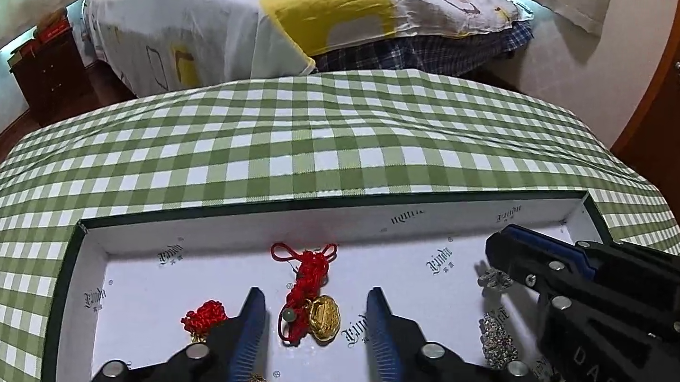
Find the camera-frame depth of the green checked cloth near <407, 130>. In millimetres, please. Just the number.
200
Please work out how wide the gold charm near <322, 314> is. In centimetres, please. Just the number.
1.4
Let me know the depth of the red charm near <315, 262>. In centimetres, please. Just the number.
14.2
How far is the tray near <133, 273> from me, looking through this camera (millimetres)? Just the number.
142
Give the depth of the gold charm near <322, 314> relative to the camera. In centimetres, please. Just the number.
12.6
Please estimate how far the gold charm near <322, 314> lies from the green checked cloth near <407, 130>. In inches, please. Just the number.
5.8
